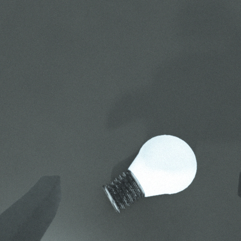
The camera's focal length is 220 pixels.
- Please compute the straight-line distance between the bulb at x=154, y=172 and the point at x=65, y=8. Answer in a sentence.
- Measured point to point, the bulb at x=154, y=172 and the point at x=65, y=8 are 23.0 cm apart.
- How much greater is the camera distance to the point at x=91, y=204 than to the bulb at x=154, y=172? Answer in a sentence.
- The depth gap between the bulb at x=154, y=172 and the farther point at x=91, y=204 is 2.8 cm.
- Is the point at x=123, y=88 out past 20 cm from the camera? Reply YES or NO.
- YES
- Give me the direct distance from the point at x=163, y=71 to the point at x=58, y=34. Answer in a sentence.
- The estimated distance from the point at x=58, y=34 to the point at x=163, y=71 is 13.3 cm.
- If you measured straight from the point at x=91, y=204 to the point at x=53, y=132 with a ruler, what would you get? Answer in a sentence.
- A straight line from the point at x=91, y=204 to the point at x=53, y=132 would be 7.9 cm long.
- How far into the scene is the point at x=65, y=8, counting from the camera? Answer in a sentence.
- Relative to the camera, the point at x=65, y=8 sits at a depth of 27.1 cm.
- Can you tell how far the point at x=163, y=71 is from the camera? Answer in a sentence.
- Seen from the camera, the point at x=163, y=71 lies at a depth of 24.8 cm.
- Range to the point at x=53, y=132? Answer in a sentence.
- The z-distance from the camera to the point at x=53, y=132 is 21.5 cm.
